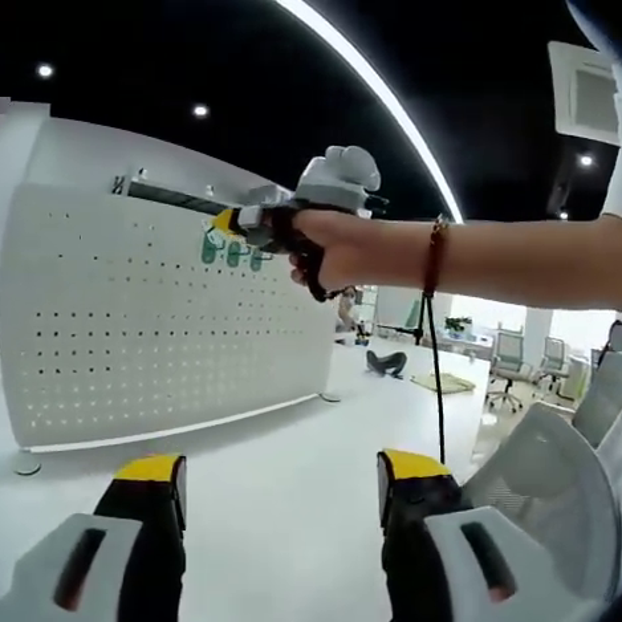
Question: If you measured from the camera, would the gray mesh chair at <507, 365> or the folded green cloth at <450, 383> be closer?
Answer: The folded green cloth

